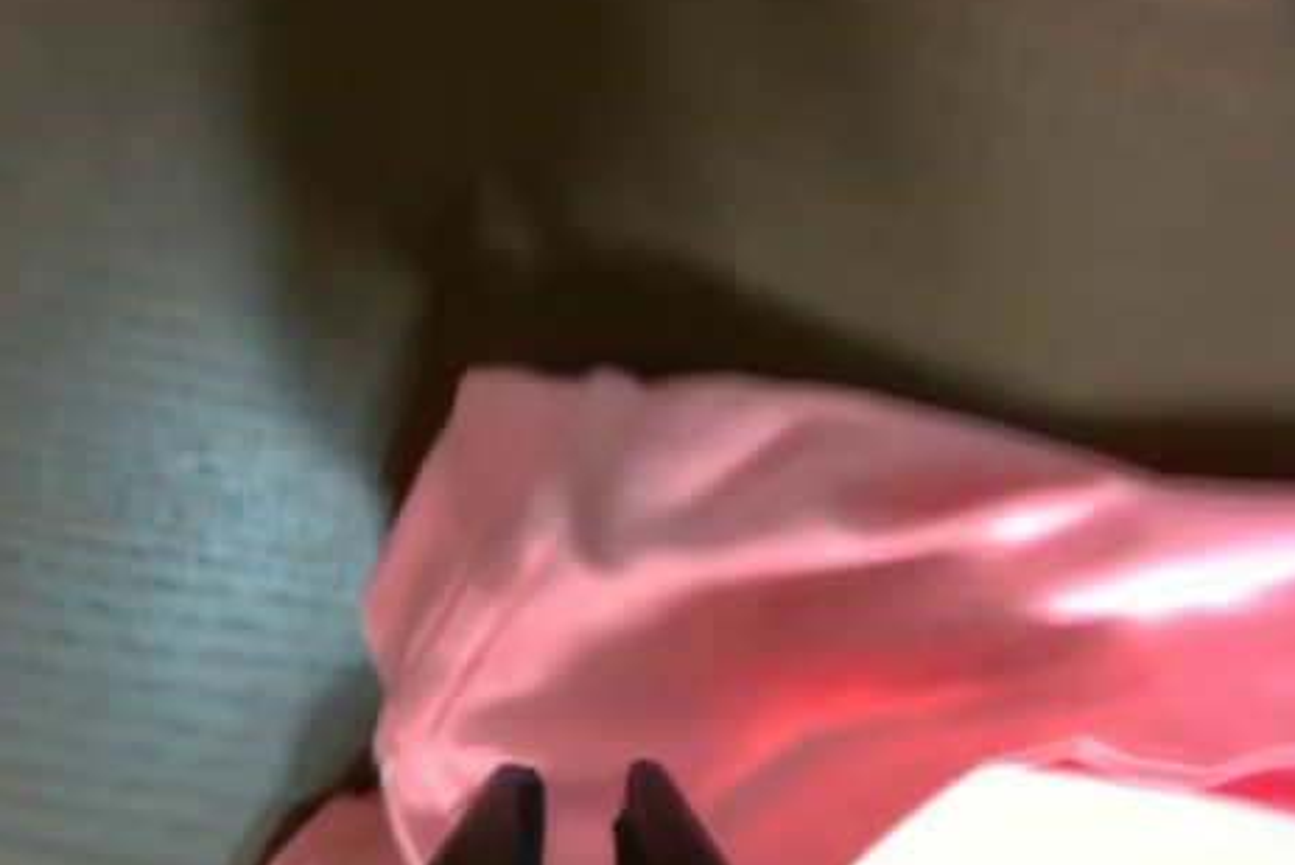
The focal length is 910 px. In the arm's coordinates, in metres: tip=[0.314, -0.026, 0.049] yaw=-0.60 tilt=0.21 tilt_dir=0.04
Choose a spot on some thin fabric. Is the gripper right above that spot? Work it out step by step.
Thin fabric: at (1033, 684)
Where the gripper would land: (513, 644)
Error right in the picture ~ 0.090 m
Error up in the picture ~ -0.018 m
Picture right, in the arm's axes = (cos(yaw), sin(yaw)) = (cos(-0.60), sin(-0.60)) = (0.825, -0.565)
Picture up, in the arm's axes = (-sin(yaw), cos(yaw)) = (0.565, 0.825)
Move = error right * picture right + error up * picture up = 0.090 * (0.825, -0.565) + (-0.018) * (0.565, 0.825) = (0.064, -0.066) m
Target = tip + move = (0.314, -0.026) + (0.064, -0.066) = (0.378, -0.092) m
Length of the move = sqrt(0.064**2 + (-0.066)**2) = 0.092 m
Lined up (within 0.02 m)? 0.092 >= 0.02, so no
